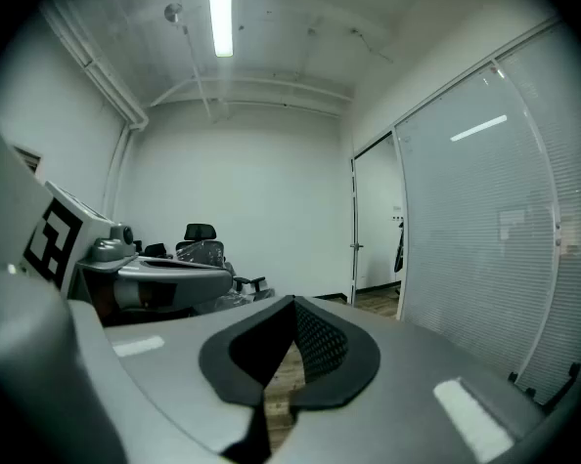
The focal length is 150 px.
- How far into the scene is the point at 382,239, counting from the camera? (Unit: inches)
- 59.5 in
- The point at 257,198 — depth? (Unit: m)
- 2.007 m
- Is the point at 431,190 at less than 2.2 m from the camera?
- yep
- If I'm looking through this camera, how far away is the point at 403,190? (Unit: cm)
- 117.0 cm
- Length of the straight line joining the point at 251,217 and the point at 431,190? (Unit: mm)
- 2018 mm
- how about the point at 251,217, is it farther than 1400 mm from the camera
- yep
